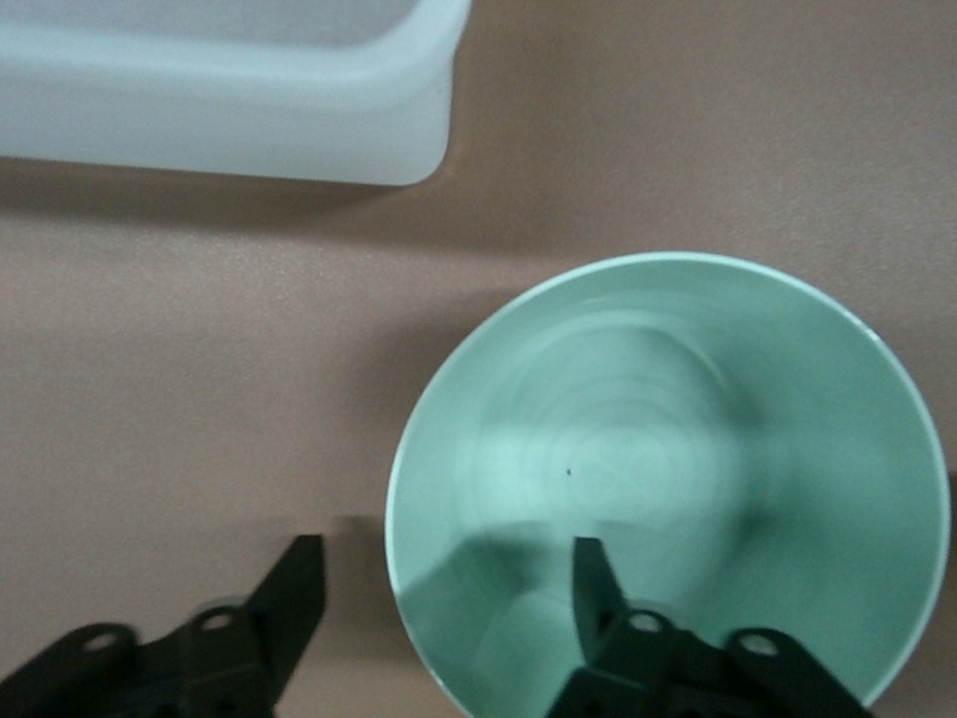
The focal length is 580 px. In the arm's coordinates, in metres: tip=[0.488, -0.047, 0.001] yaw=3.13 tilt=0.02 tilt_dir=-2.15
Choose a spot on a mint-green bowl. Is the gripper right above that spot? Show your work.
Mint-green bowl: pixel (690, 410)
Where the gripper would land: (446, 584)
Error right in the image ~ 0.070 m
Error up in the image ~ 0.048 m
Image right, in the arm's axes = (cos(yaw), sin(yaw)) = (cos(3.13), sin(3.13)) = (-1.000, 0.012)
Image up, in the arm's axes = (-sin(yaw), cos(yaw)) = (-0.012, -1.000)
Move = error right * image right + error up * image up = 0.070 * (-1.000, 0.012) + 0.048 * (-0.012, -1.000) = (-0.071, -0.047) m
Target = tip + move = (0.488, -0.047) + (-0.071, -0.047) = (0.417, -0.094) m
Length of the move = sqrt((-0.071)**2 + (-0.047)**2) = 0.085 m
Lined up (within 0.02 m)? 0.085 >= 0.02, so no
